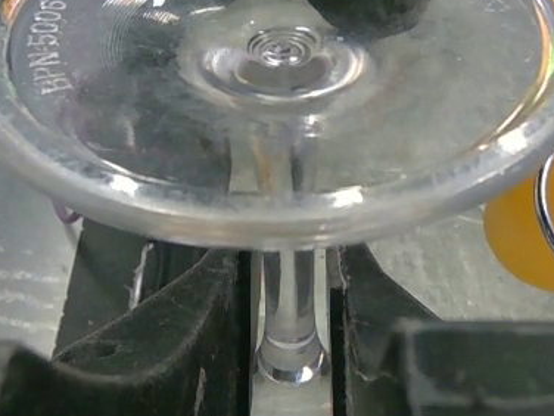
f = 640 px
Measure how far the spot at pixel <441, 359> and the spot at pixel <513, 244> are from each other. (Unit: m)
0.323 meters.
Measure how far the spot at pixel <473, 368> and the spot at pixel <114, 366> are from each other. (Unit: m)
0.048 meters.
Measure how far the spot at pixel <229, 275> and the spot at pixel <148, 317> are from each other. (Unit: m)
0.020 meters.
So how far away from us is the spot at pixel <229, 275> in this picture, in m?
0.106 meters.
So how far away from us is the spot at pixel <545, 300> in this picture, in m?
0.534 meters.
